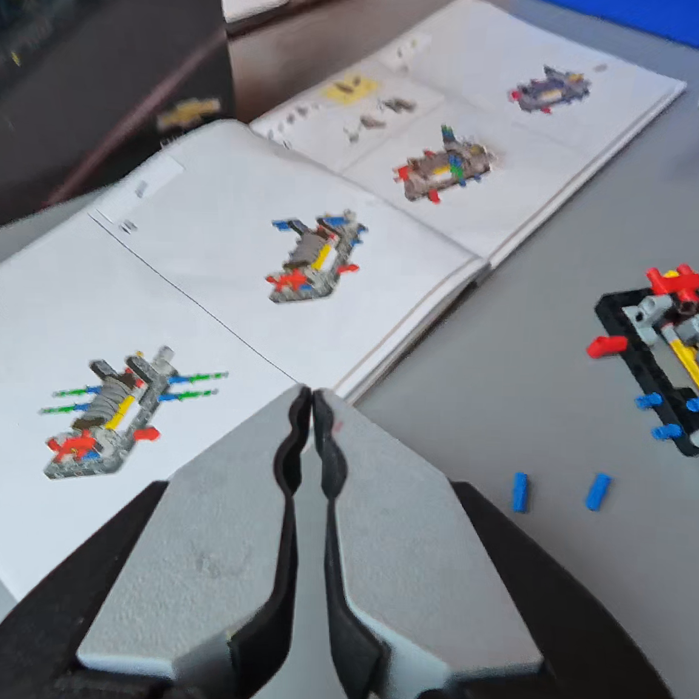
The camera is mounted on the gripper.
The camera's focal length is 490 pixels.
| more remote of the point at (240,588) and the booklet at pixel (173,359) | booklet at pixel (173,359) |
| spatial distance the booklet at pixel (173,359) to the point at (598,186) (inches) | 11 |
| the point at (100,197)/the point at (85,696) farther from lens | point at (100,197) |
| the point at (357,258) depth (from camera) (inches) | 11 |
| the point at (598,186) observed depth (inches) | 13 |
